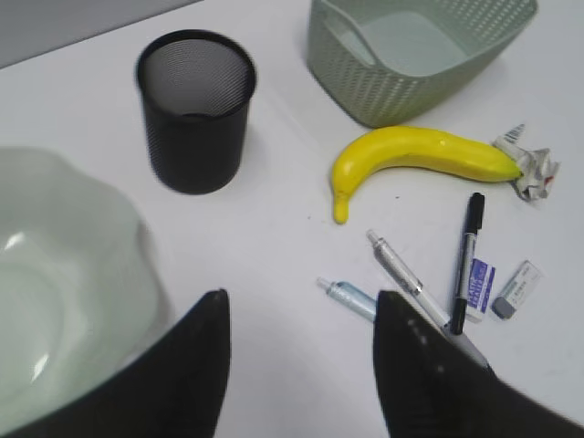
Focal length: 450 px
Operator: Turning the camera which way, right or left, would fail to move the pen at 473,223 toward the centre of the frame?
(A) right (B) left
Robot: (B)
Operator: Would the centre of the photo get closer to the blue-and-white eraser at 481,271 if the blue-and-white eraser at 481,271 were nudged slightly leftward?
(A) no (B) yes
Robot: (B)
